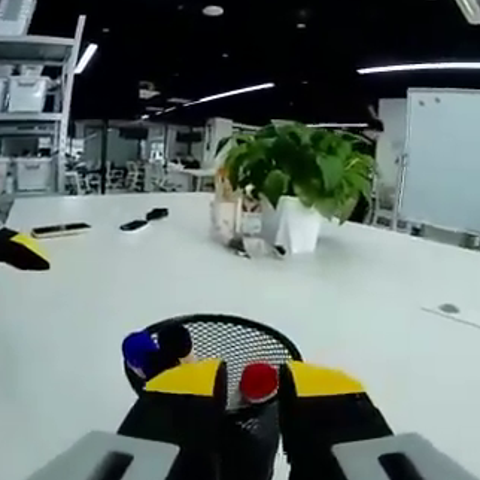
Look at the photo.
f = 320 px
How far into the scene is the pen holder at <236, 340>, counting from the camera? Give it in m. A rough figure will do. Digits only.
0.18

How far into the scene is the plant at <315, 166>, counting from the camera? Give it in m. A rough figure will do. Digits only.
0.62

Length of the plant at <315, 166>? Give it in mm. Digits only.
346

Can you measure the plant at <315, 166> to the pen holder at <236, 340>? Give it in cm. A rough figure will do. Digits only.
50

